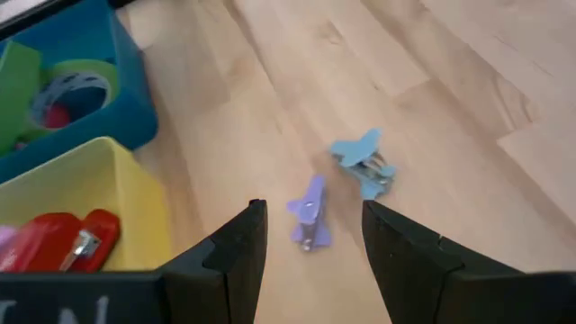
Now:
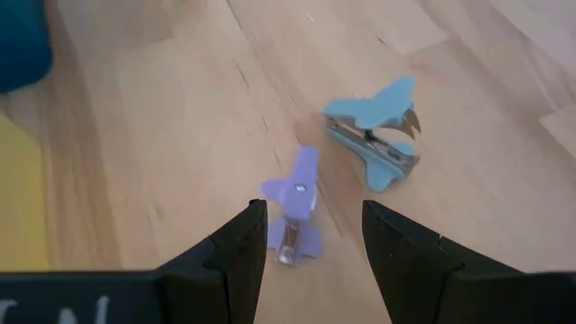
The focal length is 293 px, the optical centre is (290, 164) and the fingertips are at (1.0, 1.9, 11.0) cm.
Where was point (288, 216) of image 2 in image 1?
[302, 223]
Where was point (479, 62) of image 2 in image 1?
[452, 96]
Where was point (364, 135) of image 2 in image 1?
[357, 164]
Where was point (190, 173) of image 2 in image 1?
[245, 196]
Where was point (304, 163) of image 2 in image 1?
[313, 187]
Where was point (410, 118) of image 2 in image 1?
[377, 156]
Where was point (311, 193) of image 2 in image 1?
[316, 206]
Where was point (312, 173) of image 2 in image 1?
[318, 193]
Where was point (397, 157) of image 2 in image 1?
[381, 178]
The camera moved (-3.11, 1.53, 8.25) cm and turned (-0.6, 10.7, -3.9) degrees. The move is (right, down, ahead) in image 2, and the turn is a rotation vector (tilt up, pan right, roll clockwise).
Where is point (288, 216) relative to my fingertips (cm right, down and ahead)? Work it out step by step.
In image 1: (302, 223)
Lens distortion: small
Corrected for the turn = (302, 223) rotated by (0.6, -10.7, 3.9) degrees = (243, 219)
Disparity in x = 243 - 288 = -45 px
Pixels from centre = 243 - 290 = -47 px
Depth = (focal length × move right - pixels from centre × move ahead) / disparity = (293 × (-3.11) - (-47) × 8.25) / (-45) = (-911.23 - (-387.75)) / (-45) = -523.48 / (-45) = 11.6 cm
Right of the camera = (x - centre x) × depth / focal length = (288 - 290) × 11.6 / 293 = -0.1 cm
Down from the camera = (y - centre y) × depth / focal length = (216 - 164) × 11.6 / 293 = 2.1 cm
From the fingertips = (right, down, depth) - fingertips = (-0.1, 2.1, 11.6) - (1.0, 1.9, 11.0) = (-1.1, 0.2, 0.6) cm
If I closed now, would that point be between the fingertips? maybe
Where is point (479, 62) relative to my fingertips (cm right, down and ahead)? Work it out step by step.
In image 1: (452, 96)
Lens distortion: small
Corrected for the turn = (452, 96) rotated by (0.6, -10.7, 3.9) degrees = (391, 107)
Disparity in x = 391 - 479 = -88 px
Pixels from centre = 391 - 290 = 101 px
Depth = (focal length × move right - pixels from centre × move ahead) / disparity = (293 × (-3.11) - 101 × 8.25) / (-88) = (-911.23 - 833.25) / (-88) = -1744.48 / (-88) = 19.8 cm
Right of the camera ≈ 13.0 cm
Down from the camera ≈ -7.0 cm
From the fingertips = (right, down, depth) - fingertips = (13.0, -7.0, 19.8) - (1.0, 1.9, 11.0) = (12.0, -8.9, 8.8) cm
If I closed now, would that point be between the fingertips? no
